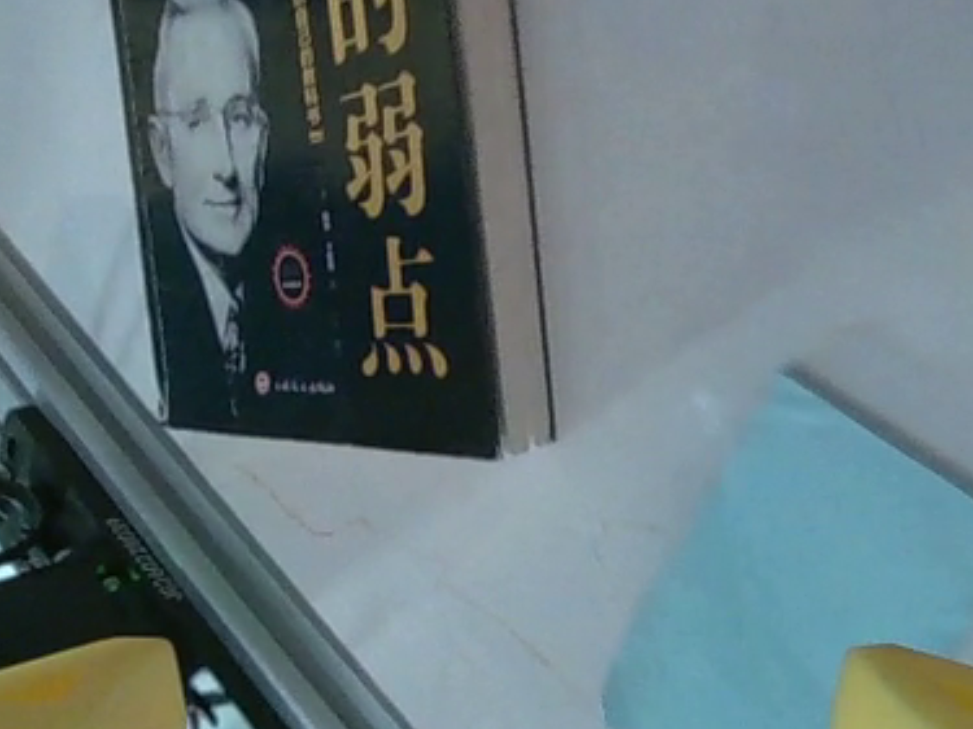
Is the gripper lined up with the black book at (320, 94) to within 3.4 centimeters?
Nope
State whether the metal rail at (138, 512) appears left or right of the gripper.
I'm going with left.
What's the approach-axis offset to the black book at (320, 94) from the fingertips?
Still 177 millimeters.
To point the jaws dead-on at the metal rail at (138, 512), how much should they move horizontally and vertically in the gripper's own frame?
The gripper should go 130 millimeters left and 150 millimeters down.
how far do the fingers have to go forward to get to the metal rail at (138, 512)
The metal rail at (138, 512): 224 millimeters.
